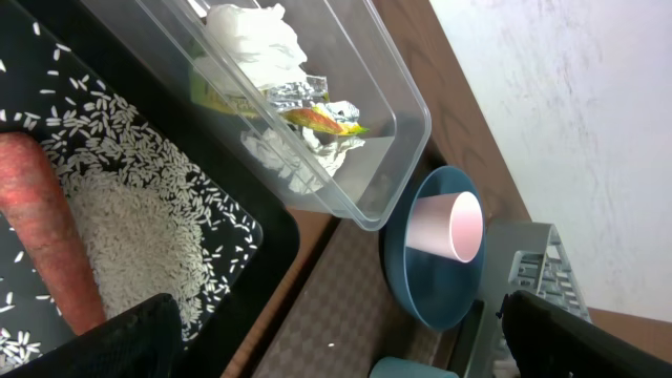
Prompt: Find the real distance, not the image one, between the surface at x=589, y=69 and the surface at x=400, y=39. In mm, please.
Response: 275 millimetres

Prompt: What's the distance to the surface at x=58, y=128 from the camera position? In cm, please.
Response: 20.1 centimetres

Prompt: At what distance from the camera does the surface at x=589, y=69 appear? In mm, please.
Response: 476 millimetres

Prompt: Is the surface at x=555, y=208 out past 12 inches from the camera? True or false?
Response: True

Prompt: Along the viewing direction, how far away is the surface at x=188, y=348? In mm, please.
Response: 250 millimetres

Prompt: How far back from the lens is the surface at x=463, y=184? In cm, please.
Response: 46.2 centimetres

